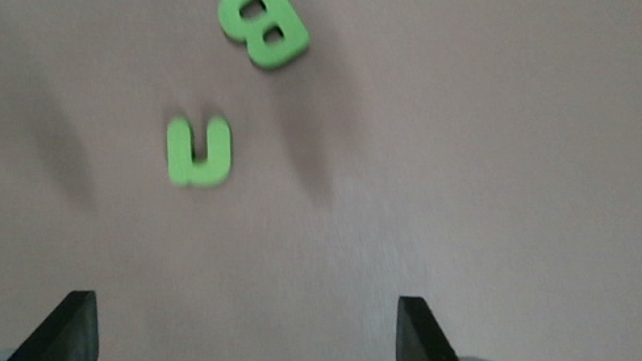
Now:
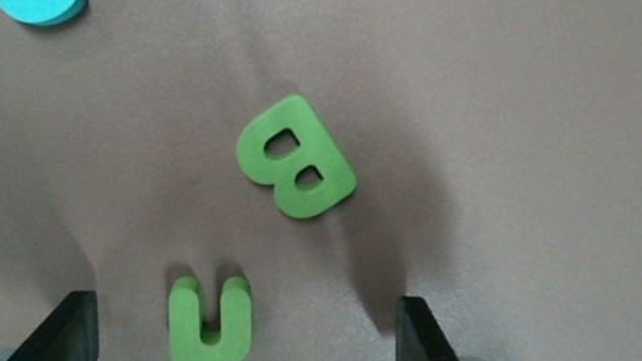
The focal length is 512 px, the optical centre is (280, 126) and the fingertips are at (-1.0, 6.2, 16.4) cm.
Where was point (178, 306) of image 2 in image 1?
[173, 135]
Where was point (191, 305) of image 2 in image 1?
[183, 135]
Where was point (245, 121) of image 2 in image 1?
out of view
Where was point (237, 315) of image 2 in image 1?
[219, 144]
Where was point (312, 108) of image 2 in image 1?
out of view
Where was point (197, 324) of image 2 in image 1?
[189, 150]
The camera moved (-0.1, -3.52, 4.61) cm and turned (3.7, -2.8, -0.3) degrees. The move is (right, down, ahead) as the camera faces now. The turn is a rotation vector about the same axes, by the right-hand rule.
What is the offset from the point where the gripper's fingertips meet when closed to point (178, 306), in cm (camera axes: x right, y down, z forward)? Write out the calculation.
Same point in image 1: (173, 135)
Lens distortion: small
Corrected for the turn = (173, 135) rotated by (-3.7, 2.8, 0.3) degrees = (198, 167)
Disparity in y = 167 - 306 = -139 px
Pixels from centre = 167 - 126 = 41 px
Depth = (focal length * move down - pixels from centre * move ahead) / disparity = (512 * (-3.52) - 41 * 4.61) / (-139) = (-1802.24 - 189.01) / (-139) = -1991.25 / (-139) = 14.3 cm
Right of the camera = (x - centre x) * depth / focal length = (178 - 280) * 14.3 / 512 = -2.8 cm
Down from the camera = (y - centre y) * depth / focal length = (306 - 126) * 14.3 / 512 = 5.0 cm
Offset = (right, down, depth) - fingertips = (-2.8, 5.0, 14.3) - (-1.0, 6.2, 16.4) = (-1.8, -1.2, -2.1) cm
Between the fingers? maybe
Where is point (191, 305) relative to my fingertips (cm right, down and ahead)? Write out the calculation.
Same point in image 1: (183, 135)
Lens distortion: small
Corrected for the turn = (183, 135) rotated by (-3.7, 2.8, 0.3) degrees = (208, 168)
Disparity in y = 168 - 305 = -137 px
Pixels from centre = 168 - 126 = 42 px
Depth = (focal length * move down - pixels from centre * move ahead) / disparity = (512 * (-3.52) - 42 * 4.61) / (-137) = (-1802.24 - 193.62) / (-137) = -1995.86 / (-137) = 14.6 cm
Right of the camera = (x - centre x) * depth / focal length = (191 - 280) * 14.6 / 512 = -2.5 cm
Down from the camera = (y - centre y) * depth / focal length = (305 - 126) * 14.6 / 512 = 5.1 cm
Offset = (right, down, depth) - fingertips = (-2.5, 5.1, 14.6) - (-1.0, 6.2, 16.4) = (-1.5, -1.1, -1.8) cm
Between the fingers? maybe
